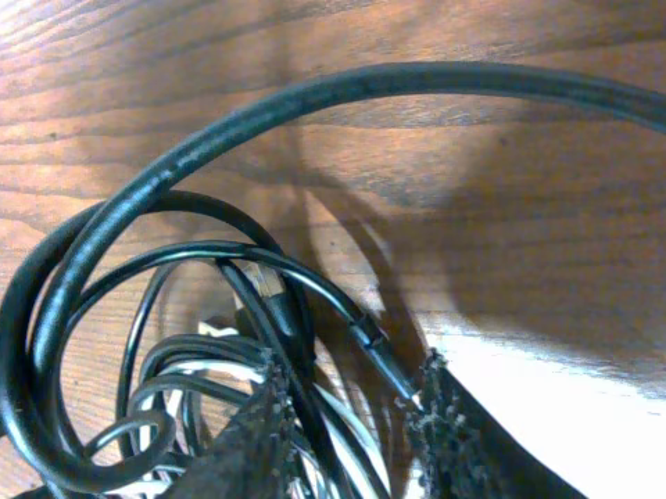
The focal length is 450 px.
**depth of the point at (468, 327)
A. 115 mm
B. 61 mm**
A. 115 mm

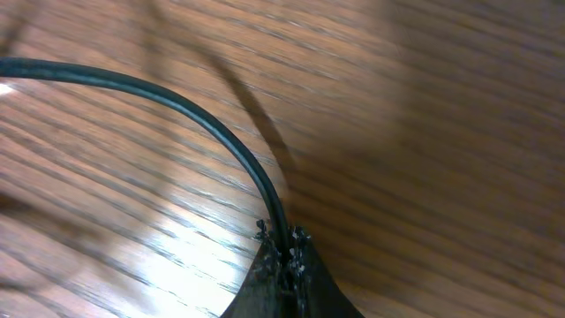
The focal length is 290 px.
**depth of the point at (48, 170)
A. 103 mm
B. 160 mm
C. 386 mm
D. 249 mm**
A. 103 mm

